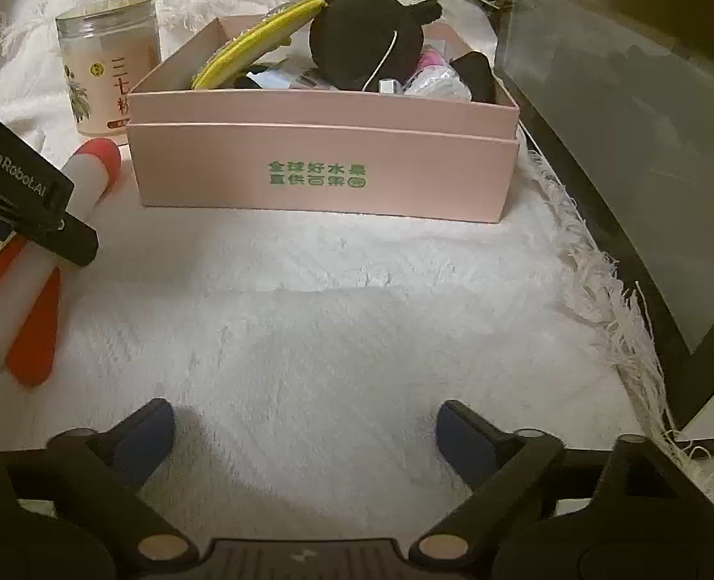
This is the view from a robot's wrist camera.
[request] Based on this photo, what's the distance between the box @ 323,170 and the spot @ 372,38? I need it in m. Roughly is fine.
[reply] 0.10 m
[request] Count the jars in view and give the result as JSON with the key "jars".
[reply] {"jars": 1}
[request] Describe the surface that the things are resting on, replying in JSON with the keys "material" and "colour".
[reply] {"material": "fabric", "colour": "white"}
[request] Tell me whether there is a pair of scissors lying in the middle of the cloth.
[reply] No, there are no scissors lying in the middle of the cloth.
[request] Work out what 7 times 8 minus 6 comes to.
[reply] It's 50
[request] am i right that the box @ 323,170 is further from camera than the spot @ 372,38
[reply] No
